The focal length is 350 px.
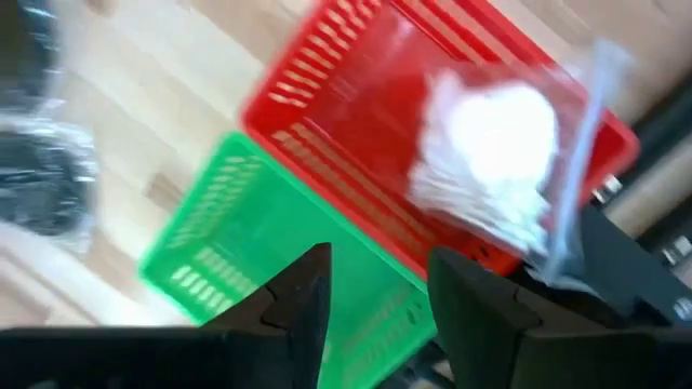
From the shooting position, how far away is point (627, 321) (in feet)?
0.46

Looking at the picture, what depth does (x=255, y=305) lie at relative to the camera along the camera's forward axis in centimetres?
6.6

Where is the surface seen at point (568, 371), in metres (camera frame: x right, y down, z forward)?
(0.030, 0.024, 0.048)

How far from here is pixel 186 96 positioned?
0.770 feet

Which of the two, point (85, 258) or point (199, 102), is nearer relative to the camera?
point (199, 102)

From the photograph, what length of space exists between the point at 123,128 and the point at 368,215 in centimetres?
19.0

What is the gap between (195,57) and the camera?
227mm

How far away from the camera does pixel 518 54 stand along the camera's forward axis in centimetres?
15.6

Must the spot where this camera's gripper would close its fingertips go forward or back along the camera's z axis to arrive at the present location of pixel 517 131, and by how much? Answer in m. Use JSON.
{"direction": "forward", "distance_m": 0.043}

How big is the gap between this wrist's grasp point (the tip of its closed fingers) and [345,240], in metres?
0.14

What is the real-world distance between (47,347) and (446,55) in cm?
21.5

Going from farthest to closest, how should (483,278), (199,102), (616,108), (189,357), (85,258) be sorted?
(85,258) > (199,102) > (616,108) > (483,278) > (189,357)

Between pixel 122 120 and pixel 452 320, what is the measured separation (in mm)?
258

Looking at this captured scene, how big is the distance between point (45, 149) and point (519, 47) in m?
0.32

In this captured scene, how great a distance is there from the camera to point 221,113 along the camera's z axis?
0.769ft

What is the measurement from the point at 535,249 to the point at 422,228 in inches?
2.87

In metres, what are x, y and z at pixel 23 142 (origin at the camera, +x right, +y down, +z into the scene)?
(-0.238, -0.040, 0.256)

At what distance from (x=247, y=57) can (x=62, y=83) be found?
13.9cm

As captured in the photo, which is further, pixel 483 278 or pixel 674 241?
pixel 674 241

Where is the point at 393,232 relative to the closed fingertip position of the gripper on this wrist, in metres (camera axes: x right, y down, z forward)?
(0.014, 0.001, 0.078)

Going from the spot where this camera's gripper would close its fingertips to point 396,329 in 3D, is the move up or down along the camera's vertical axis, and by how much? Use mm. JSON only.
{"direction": "down", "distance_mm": 64}

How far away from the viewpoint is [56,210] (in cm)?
26.1

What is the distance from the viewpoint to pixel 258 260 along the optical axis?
25.9cm

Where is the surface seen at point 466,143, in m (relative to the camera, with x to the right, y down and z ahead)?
(0.057, -0.025, 0.166)

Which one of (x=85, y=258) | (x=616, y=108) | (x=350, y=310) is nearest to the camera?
(x=616, y=108)

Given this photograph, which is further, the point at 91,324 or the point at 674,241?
the point at 91,324

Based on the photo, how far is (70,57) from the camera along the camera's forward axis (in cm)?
23.9
